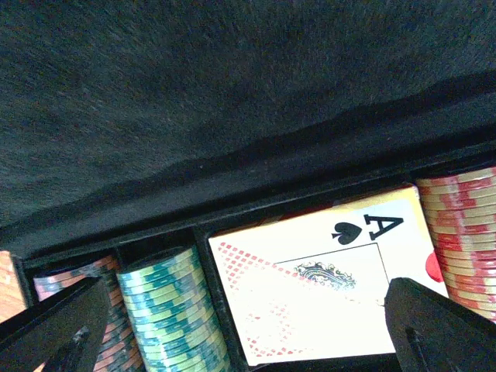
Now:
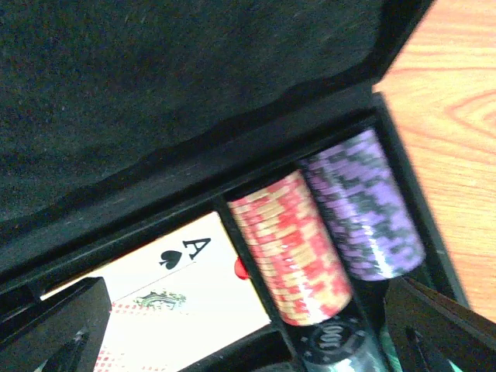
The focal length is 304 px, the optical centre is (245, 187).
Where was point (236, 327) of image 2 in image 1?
hidden
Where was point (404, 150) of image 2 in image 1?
out of view
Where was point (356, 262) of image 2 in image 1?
out of view
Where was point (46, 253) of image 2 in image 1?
[223, 198]
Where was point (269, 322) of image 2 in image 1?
hidden
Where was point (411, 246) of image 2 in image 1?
out of view
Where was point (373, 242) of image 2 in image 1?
out of view
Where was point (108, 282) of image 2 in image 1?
[273, 241]
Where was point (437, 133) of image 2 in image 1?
out of view
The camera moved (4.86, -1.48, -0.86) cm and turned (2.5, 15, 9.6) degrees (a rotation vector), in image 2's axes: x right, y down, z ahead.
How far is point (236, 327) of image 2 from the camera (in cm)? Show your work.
In image 1: hidden, so can't triangulate
Depth by eye ≈ 16.1 cm
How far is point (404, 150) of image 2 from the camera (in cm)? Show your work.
In image 1: out of view, so can't triangulate
Depth by eye ≈ 16.4 cm
